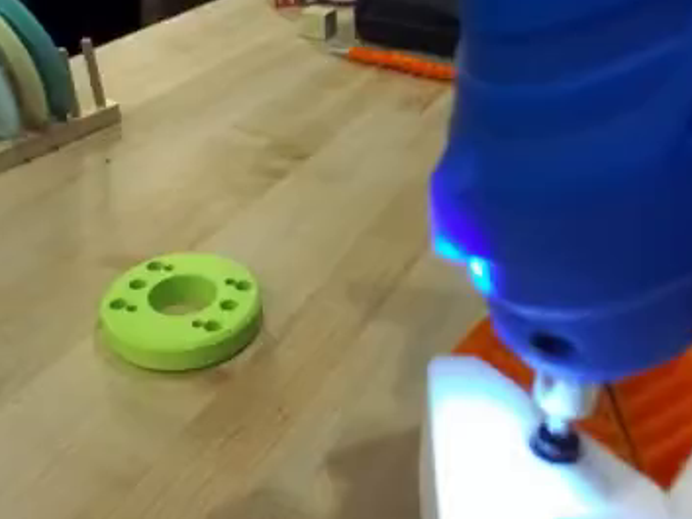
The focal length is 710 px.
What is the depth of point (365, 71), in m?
0.758
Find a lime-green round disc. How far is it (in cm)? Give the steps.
Pixel: (181, 314)
Endpoints: (98, 312), (261, 312)
Size in pixels = 261 - 98 = 163 px
True size ~ 8.8 cm
Distance = focal length * true size / size in pixels = 710 * 8.8 / 163 = 38.3 cm
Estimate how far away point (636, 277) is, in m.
0.114
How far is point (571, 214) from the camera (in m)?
0.109
